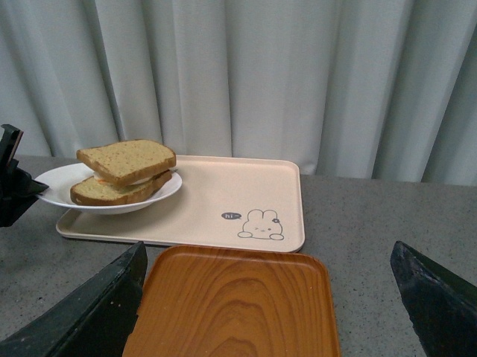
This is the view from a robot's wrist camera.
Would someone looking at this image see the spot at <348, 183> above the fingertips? yes
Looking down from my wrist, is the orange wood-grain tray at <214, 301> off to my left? yes
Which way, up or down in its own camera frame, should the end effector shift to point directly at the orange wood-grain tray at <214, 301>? down
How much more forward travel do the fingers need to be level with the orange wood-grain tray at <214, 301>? 15.6 cm
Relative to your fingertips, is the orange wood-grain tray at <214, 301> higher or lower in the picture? lower
